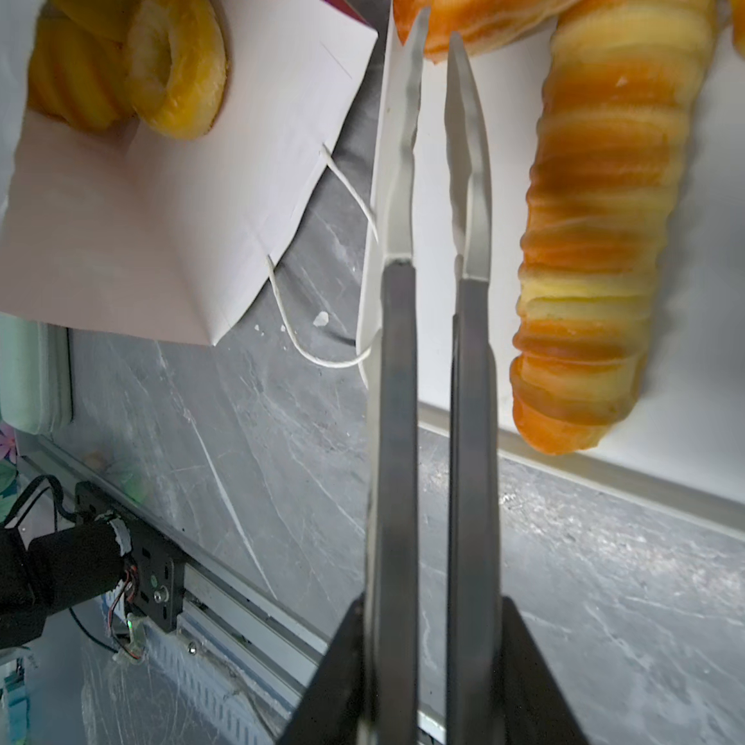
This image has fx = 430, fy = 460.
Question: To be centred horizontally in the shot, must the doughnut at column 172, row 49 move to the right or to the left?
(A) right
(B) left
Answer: A

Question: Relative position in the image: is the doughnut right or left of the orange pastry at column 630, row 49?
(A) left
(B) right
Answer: A

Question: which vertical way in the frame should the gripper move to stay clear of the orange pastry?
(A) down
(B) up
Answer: A

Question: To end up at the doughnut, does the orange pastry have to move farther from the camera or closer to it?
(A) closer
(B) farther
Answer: B

